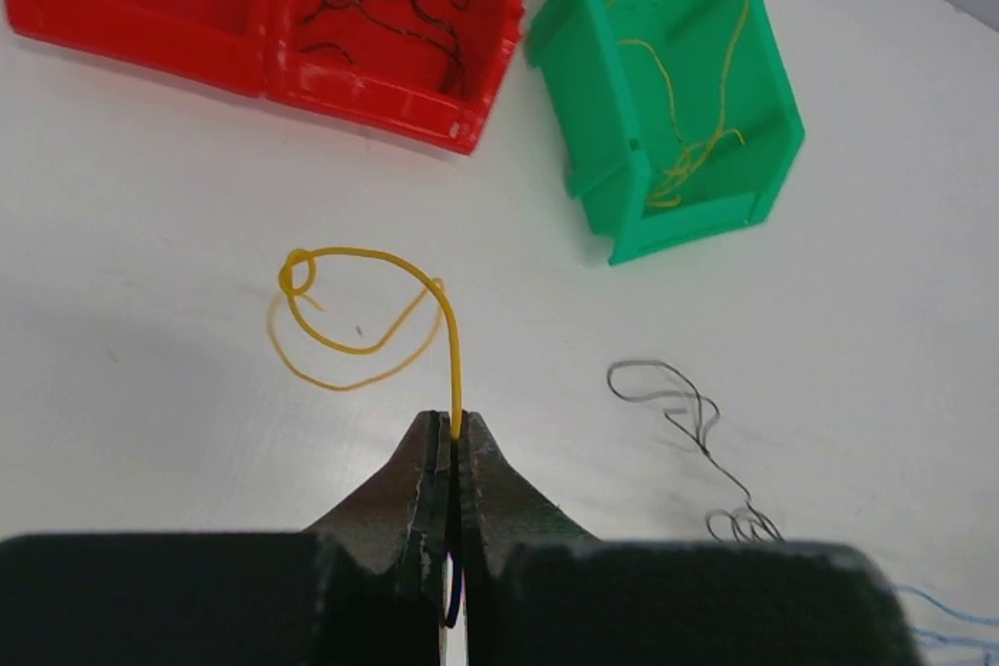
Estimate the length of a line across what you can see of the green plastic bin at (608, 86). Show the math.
Physical size ~ 13.2 cm
Edges: (565, 138), (784, 72)
Size in pixels = sqrt((784 - 565)**2 + (138 - 72)**2) = 229 px
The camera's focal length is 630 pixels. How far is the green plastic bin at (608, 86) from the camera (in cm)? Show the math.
Depth = focal length * physical size / size in pixels = 630 * 13.2 / 229 = 36.3 cm
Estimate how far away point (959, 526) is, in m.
0.467
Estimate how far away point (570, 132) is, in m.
0.397
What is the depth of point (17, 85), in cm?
33.2
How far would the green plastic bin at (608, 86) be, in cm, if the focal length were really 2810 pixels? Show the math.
Depth = focal length * physical size / size in pixels = 2810 * 13.2 / 229 = 162.0 cm
